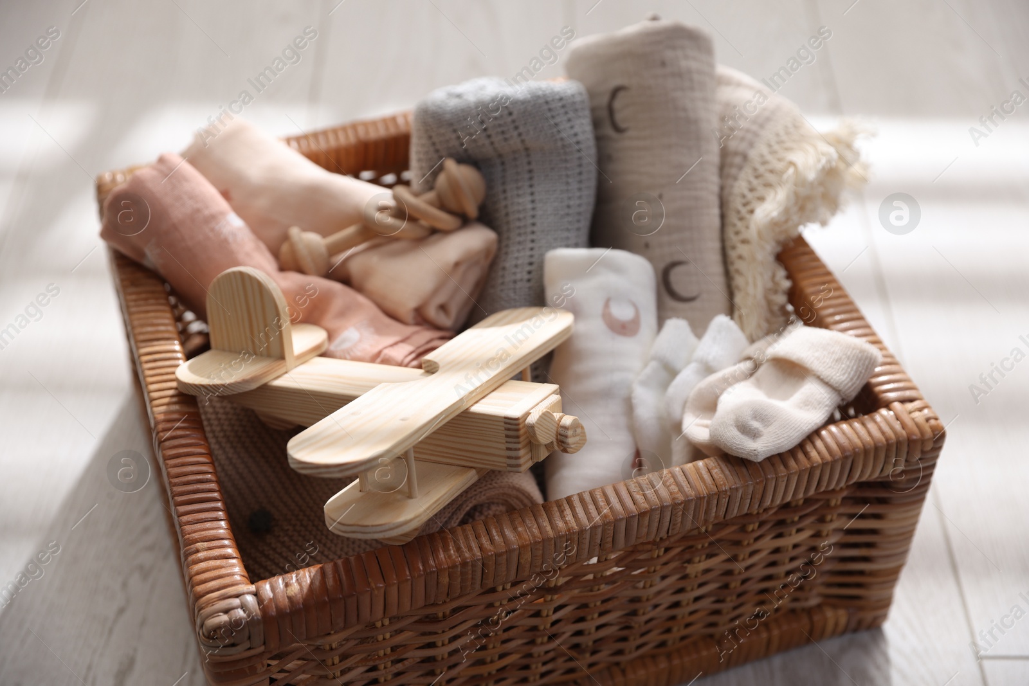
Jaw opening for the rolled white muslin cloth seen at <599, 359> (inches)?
I'd say 2.0in.
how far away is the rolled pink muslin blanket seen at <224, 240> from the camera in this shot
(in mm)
It's 759mm away.
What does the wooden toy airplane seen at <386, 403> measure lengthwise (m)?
It's 0.195m long.
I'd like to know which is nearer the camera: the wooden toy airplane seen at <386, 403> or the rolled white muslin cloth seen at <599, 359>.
That would be the wooden toy airplane.
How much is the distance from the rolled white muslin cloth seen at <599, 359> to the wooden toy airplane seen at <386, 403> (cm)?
I get 15.7cm.
